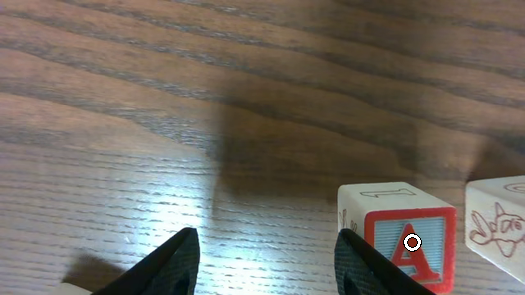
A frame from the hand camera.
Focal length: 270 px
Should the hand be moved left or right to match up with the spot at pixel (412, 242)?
The spot at pixel (412, 242) lies to the gripper's right.

